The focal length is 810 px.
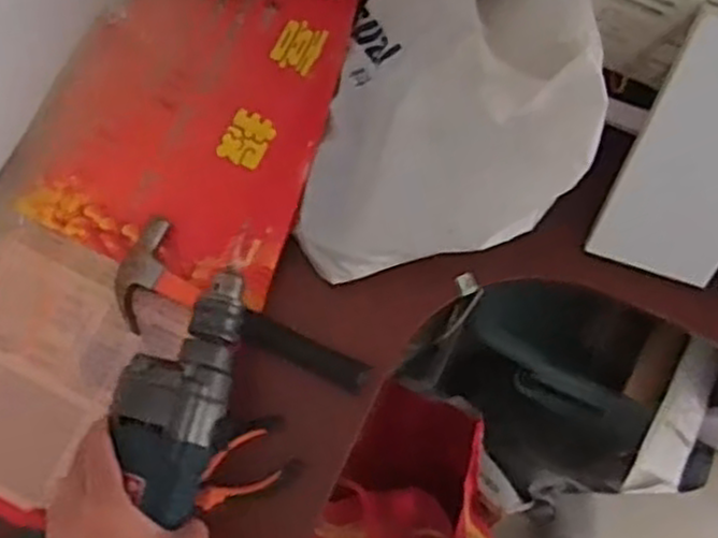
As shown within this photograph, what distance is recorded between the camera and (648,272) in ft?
2.39

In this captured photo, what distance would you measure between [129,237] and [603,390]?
0.73 meters

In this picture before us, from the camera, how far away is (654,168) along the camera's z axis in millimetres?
670

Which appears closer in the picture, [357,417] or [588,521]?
[357,417]

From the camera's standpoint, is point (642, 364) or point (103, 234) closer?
point (103, 234)

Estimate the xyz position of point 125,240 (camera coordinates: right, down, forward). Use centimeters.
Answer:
(-21.8, -2.7, 75.4)

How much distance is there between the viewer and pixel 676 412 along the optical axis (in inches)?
43.98

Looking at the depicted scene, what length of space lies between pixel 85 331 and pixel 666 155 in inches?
20.75

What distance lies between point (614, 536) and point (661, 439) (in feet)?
1.44

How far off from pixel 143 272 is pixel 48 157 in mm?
152

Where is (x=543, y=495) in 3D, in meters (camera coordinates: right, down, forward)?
(0.317, 0.389, 1.394)

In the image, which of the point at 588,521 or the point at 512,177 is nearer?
the point at 512,177

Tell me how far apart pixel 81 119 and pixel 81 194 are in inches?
2.92

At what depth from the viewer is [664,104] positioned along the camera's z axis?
0.63 m

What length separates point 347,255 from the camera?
680 millimetres

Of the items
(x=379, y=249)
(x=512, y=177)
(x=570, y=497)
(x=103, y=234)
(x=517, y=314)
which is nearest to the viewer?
(x=512, y=177)

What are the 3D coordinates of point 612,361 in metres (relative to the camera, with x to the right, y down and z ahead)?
(0.349, 0.127, 1.115)

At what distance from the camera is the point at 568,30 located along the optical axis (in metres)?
0.51

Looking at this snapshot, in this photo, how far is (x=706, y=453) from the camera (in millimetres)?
1364

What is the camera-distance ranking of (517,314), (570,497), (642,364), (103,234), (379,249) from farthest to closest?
1. (570,497)
2. (517,314)
3. (642,364)
4. (103,234)
5. (379,249)

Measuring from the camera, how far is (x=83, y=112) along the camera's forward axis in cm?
77.0

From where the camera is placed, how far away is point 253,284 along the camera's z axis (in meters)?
0.72

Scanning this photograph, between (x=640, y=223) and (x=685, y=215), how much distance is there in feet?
0.12
